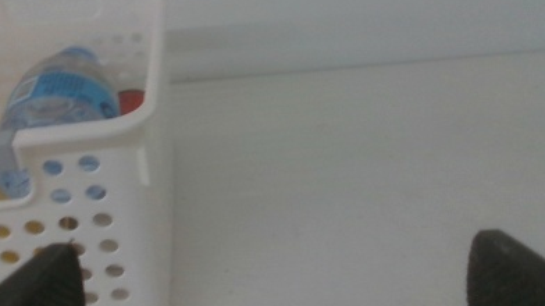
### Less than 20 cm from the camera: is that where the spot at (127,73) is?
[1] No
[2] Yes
[1]

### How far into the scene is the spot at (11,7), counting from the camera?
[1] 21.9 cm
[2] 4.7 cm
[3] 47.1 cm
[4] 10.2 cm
[3]

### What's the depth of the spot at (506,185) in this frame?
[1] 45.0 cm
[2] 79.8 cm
[1]

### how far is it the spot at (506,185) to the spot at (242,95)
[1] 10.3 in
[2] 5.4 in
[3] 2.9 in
[1]

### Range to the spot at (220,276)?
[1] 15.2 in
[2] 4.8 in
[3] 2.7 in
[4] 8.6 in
[1]

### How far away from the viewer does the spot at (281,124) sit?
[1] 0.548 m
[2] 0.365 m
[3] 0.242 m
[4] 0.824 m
[1]

